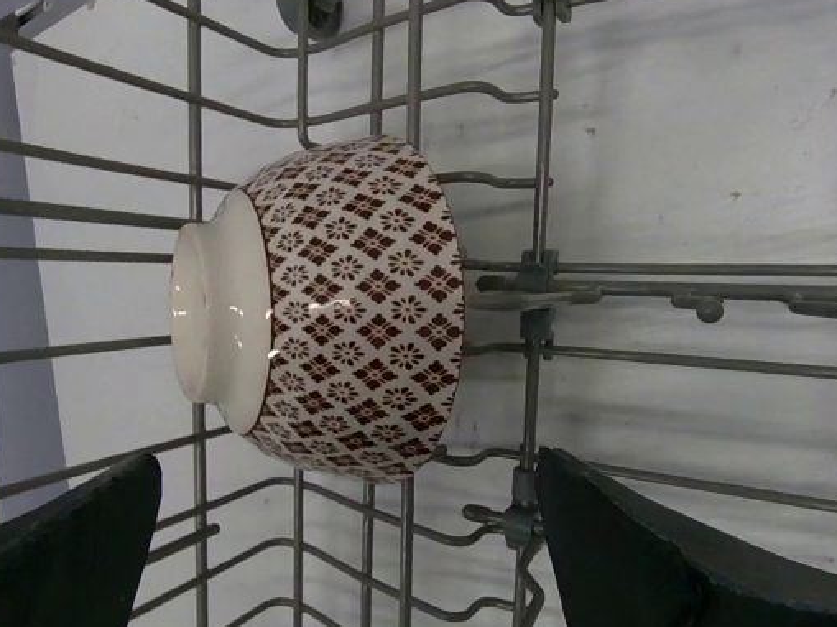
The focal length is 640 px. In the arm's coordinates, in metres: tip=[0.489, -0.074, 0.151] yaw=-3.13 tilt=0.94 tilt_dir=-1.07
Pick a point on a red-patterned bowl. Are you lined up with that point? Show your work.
Red-patterned bowl: pixel (344, 305)
Going straight down, the gripper lands at: (423, 434)
Error right in the picture ≈ -0.012 m
Error up in the picture ≈ 0.035 m
Picture right, in the arm's axes = (cos(yaw), sin(yaw)) = (cos(-3.13), sin(-3.13)) = (-1.000, -0.012)
Picture up, in the arm's axes = (-sin(yaw), cos(yaw)) = (0.012, -1.000)
Move = error right × picture right + error up × picture up = -0.012 × (-1.000, -0.012) + 0.035 × (0.012, -1.000) = (0.012, -0.035) m
Target = tip + move = (0.489, -0.074) + (0.012, -0.035) = (0.501, -0.109) m
Distance to move = √(0.012² + (-0.035)²) = 0.037 m
Lined up (within 0.02 m)? 0.037 ≥ 0.02, so no
